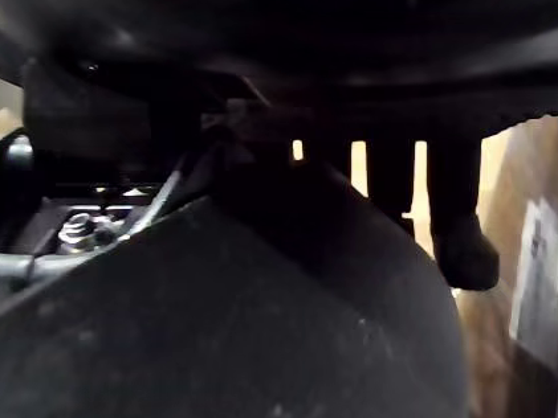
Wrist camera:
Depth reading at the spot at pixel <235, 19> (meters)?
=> It's 0.051m away.
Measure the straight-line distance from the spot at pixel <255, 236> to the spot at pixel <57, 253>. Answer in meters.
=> approx 0.030m
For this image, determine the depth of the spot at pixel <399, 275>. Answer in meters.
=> Somewhere near 0.066m.
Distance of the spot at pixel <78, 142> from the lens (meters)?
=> 0.070m, roughly.
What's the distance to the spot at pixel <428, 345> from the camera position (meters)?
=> It's 0.061m away.
